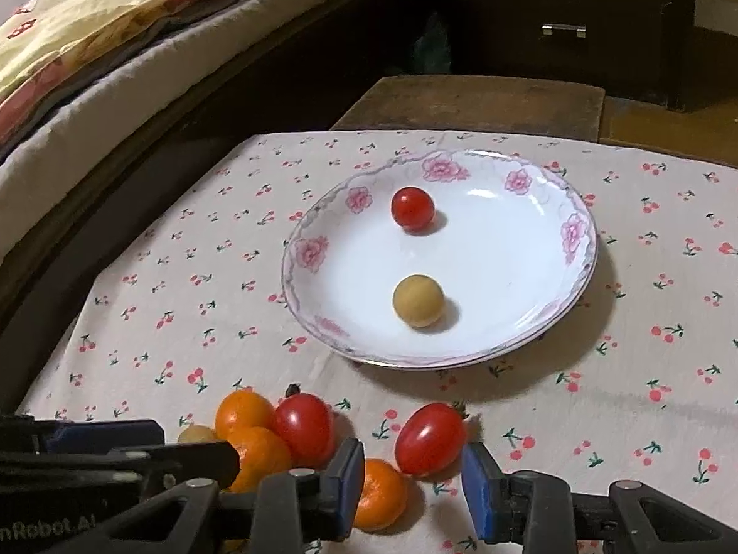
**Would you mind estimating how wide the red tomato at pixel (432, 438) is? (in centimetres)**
Something like 3.7cm.

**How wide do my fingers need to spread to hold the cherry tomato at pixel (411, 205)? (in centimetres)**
It's about 2.9cm across.

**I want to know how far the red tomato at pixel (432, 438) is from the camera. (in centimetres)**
Depth: 20.5cm.

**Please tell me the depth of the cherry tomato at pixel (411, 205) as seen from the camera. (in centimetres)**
Around 29.8cm.

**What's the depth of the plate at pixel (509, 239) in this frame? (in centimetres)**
Around 29.0cm.

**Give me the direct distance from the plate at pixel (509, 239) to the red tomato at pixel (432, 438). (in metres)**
Straight line: 0.148m.

